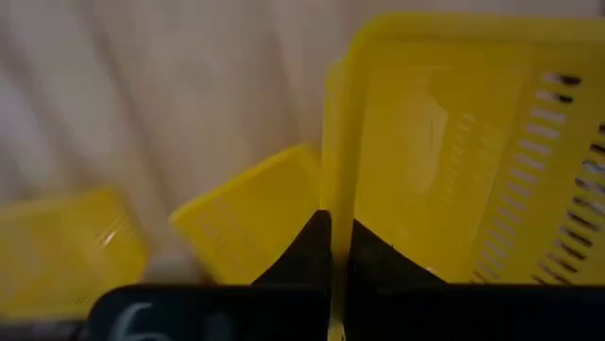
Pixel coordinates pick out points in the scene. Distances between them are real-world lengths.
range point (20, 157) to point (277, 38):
25.9 centimeters
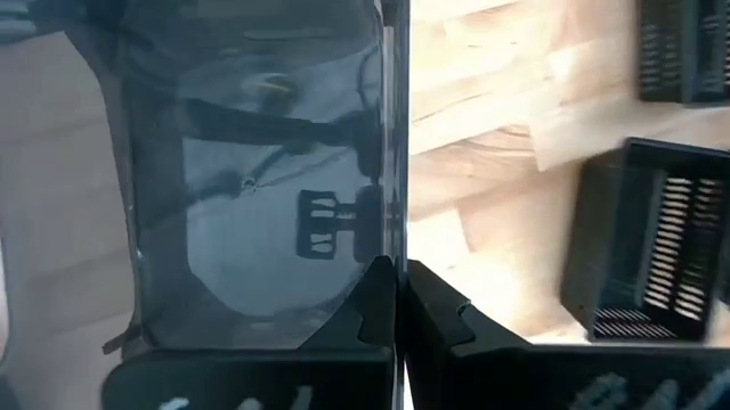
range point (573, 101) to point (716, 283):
18.7 centimeters
